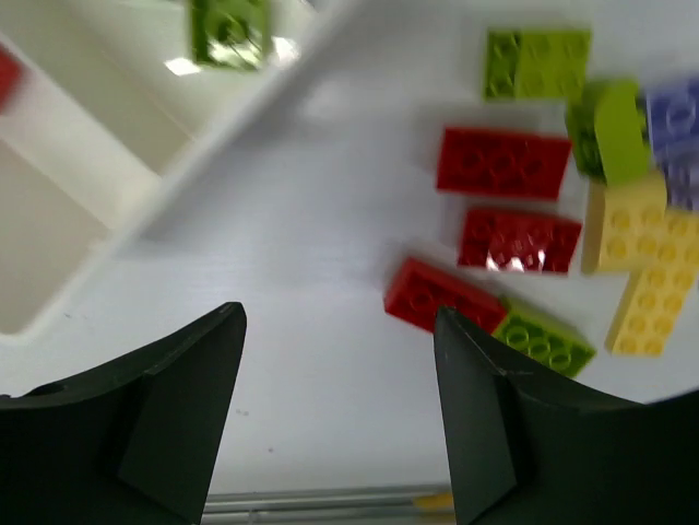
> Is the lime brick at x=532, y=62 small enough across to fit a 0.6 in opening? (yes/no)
no
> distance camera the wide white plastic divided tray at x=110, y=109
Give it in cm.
17.4 cm
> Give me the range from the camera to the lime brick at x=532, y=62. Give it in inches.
7.6 in
